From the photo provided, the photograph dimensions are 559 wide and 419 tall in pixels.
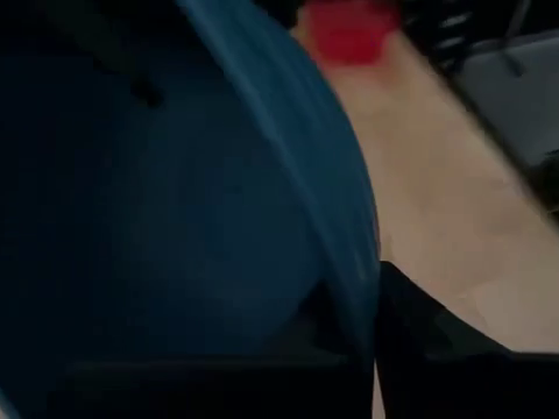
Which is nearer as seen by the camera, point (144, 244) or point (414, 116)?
point (144, 244)

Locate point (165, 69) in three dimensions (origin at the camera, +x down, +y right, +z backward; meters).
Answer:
(-0.047, -0.037, -0.130)

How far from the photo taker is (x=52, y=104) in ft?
0.456

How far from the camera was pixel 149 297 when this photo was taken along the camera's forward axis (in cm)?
14.9

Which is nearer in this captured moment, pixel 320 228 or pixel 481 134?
pixel 320 228

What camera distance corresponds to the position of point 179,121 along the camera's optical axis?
137 millimetres

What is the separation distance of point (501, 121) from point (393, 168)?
0.155 metres

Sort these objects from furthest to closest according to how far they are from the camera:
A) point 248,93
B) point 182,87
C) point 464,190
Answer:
point 464,190 > point 182,87 > point 248,93

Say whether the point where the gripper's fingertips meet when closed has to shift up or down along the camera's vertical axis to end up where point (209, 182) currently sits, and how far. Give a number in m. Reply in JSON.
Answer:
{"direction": "up", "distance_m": 0.030}

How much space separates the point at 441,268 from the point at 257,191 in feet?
0.802

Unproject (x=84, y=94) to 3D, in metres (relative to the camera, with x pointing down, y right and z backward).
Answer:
(-0.040, -0.067, -0.138)

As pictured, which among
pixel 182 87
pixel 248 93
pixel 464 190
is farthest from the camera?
pixel 464 190

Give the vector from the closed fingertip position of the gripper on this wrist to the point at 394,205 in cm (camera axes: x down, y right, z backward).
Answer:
(-2.4, 8.9, -24.8)

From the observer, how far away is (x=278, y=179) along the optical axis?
12.5 centimetres

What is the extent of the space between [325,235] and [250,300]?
8.2 centimetres

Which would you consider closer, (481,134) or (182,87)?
(182,87)

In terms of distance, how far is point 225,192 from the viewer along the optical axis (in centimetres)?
13.8

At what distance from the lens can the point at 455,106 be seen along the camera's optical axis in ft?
1.411

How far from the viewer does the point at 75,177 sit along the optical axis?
14.7cm

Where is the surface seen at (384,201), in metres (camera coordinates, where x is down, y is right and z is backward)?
(-0.007, 0.103, -0.359)

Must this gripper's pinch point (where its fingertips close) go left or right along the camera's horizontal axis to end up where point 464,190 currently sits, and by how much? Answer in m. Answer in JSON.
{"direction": "right", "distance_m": 0.163}

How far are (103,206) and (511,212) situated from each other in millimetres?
348

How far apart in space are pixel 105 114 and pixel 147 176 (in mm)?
25

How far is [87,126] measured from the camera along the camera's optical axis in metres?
0.142

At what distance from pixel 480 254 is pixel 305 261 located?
10.27 inches

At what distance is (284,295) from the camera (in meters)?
0.131

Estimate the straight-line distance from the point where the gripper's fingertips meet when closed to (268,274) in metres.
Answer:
0.037
